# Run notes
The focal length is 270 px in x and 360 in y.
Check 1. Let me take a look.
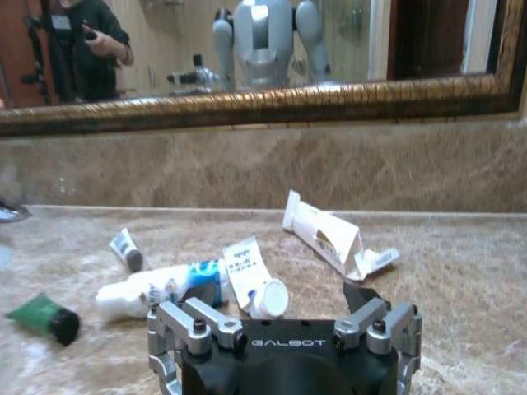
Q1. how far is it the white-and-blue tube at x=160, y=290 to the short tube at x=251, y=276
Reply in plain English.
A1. Somewhere around 0.119 meters.

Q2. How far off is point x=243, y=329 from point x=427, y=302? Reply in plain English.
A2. Straight line: 0.251 meters.

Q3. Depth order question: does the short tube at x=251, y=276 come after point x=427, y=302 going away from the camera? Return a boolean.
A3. True

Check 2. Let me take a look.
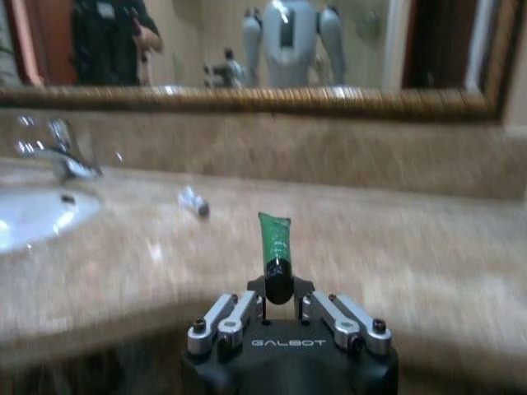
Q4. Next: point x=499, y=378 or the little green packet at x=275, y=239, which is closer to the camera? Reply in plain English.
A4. The little green packet at x=275, y=239 is the nearer one.

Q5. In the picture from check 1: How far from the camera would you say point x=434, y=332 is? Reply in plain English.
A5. About 0.259 meters from the camera.

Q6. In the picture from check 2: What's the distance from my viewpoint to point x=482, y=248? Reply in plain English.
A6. Maybe 0.427 meters.

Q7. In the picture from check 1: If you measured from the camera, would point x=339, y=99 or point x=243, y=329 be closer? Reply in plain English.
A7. That would be point x=243, y=329.

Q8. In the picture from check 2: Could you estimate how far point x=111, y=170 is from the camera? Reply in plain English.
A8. Somewhere near 0.799 meters.

